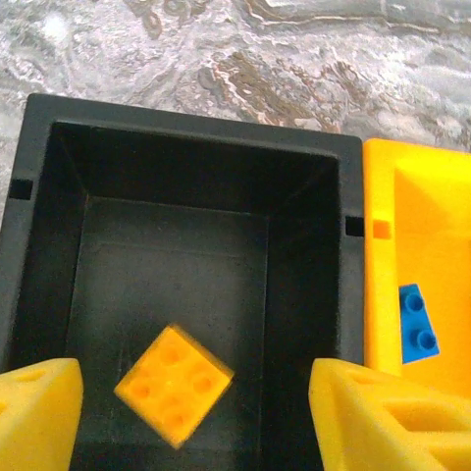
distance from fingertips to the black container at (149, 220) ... 12.0 cm.
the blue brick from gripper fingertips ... 11.9 cm.
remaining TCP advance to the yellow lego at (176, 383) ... 4.1 cm.
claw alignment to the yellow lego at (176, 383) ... Left by 0.7 cm, then down by 4.4 cm.
